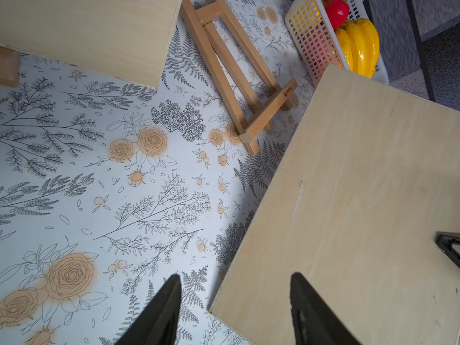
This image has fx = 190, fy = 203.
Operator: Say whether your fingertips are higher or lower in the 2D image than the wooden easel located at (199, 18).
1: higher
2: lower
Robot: 2
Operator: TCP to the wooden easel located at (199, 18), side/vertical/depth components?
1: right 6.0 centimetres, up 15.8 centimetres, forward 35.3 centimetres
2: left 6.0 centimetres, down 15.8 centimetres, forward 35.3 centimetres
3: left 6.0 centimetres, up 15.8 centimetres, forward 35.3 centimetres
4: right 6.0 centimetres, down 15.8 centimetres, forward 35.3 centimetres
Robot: 3
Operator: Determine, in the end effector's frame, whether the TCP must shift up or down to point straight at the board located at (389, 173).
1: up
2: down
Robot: 2
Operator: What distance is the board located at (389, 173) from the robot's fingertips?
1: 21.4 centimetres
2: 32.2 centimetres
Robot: 2
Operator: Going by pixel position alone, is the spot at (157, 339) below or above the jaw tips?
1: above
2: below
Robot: 2
